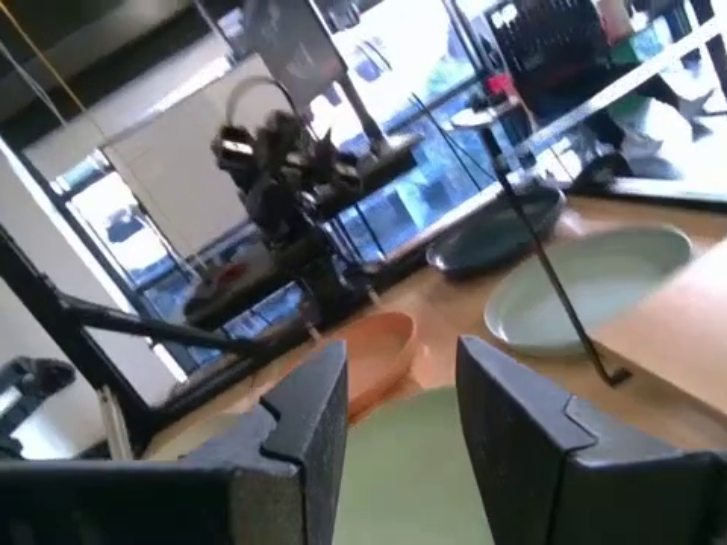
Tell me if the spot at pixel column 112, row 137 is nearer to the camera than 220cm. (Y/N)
N
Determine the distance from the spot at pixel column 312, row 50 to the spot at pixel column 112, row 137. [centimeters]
Best guess: 225.5cm.
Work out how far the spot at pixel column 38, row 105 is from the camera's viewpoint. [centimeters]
The depth is 308.4cm.
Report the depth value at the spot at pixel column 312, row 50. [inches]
The camera is 56.9in from the spot at pixel column 312, row 50.
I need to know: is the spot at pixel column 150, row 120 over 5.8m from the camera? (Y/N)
N
